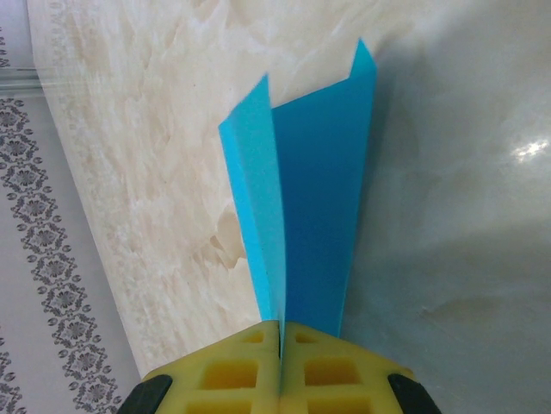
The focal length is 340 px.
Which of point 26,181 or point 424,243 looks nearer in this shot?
point 424,243

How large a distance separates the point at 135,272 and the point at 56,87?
1.031ft

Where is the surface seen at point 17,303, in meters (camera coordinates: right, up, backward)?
(-0.443, -0.158, -0.575)

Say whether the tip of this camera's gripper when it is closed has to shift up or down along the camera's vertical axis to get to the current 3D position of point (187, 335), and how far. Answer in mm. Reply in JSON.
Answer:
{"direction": "down", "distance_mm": 69}

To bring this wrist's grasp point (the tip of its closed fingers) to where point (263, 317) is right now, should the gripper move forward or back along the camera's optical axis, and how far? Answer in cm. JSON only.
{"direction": "forward", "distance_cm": 5.9}

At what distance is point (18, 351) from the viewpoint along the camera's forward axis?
561 millimetres

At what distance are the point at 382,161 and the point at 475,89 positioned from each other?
0.090 feet

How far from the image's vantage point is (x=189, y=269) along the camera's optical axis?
0.767 ft

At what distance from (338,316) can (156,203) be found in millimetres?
183

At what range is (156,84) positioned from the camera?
0.195 m

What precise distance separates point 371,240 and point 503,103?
48mm

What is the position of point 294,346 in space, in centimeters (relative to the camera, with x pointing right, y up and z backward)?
(0.4, -3.0, -7.5)

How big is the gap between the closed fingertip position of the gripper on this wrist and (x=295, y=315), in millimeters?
25

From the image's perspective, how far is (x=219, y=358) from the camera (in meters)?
0.071

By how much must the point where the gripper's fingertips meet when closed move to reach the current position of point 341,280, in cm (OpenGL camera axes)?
(2.1, 1.3, -1.6)

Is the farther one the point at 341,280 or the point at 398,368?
the point at 341,280

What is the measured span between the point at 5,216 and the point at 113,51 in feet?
1.708

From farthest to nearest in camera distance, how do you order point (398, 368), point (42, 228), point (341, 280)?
point (42, 228)
point (341, 280)
point (398, 368)

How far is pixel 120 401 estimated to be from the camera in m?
0.616

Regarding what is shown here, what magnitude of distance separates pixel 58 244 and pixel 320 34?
2.235ft

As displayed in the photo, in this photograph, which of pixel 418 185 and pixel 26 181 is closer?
pixel 418 185

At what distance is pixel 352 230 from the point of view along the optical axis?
3.98 inches

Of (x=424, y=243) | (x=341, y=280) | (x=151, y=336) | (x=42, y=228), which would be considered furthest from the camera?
(x=42, y=228)

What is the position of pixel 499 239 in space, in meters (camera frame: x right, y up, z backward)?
(0.048, -0.006, -0.072)

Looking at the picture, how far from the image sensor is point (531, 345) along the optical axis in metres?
0.072

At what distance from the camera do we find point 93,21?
0.853 feet

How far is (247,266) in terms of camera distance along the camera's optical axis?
0.543 ft
